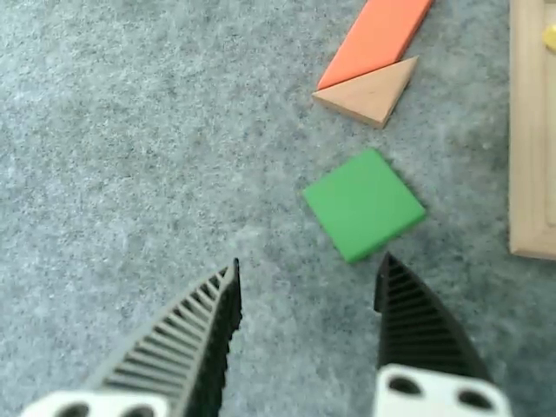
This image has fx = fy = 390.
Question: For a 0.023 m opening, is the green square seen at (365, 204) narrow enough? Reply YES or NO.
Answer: NO

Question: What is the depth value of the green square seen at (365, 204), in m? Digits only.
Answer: 0.149

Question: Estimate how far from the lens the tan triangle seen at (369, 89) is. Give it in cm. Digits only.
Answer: 16.1

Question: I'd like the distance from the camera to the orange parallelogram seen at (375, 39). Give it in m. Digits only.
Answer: 0.163

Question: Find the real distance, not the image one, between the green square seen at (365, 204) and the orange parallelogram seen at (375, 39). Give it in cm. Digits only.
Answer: 7.0

